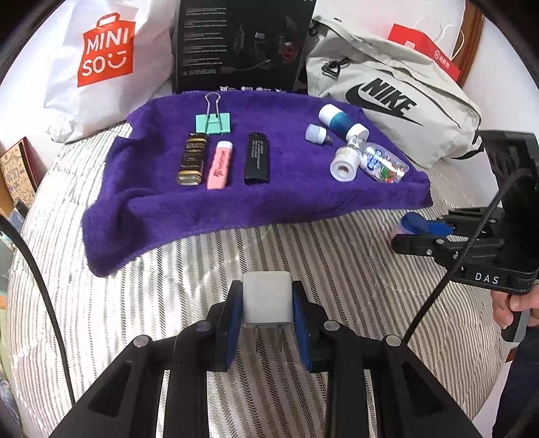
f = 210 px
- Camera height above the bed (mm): 138
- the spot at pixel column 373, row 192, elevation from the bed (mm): 32
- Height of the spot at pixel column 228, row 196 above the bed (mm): 34
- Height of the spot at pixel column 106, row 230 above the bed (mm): 40
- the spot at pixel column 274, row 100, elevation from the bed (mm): 29
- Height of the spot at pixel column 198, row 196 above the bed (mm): 36
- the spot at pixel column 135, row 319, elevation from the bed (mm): 0
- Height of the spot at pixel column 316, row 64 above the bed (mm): 88
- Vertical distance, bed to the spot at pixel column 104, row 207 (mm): 46
